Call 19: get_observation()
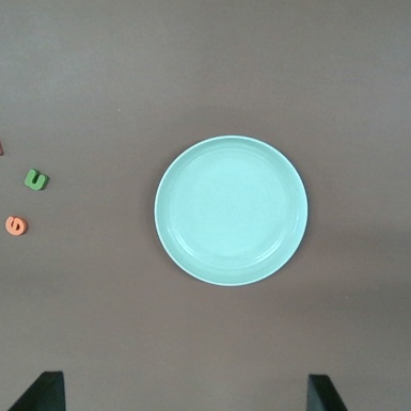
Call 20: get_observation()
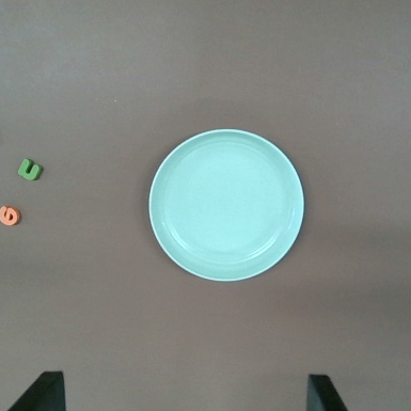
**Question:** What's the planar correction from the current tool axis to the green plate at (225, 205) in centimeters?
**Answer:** right: 2.6cm, up: 5.1cm

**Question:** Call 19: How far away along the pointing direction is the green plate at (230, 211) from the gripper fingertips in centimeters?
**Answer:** about 40.1cm

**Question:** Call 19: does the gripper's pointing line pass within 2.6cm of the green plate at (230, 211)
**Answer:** nope

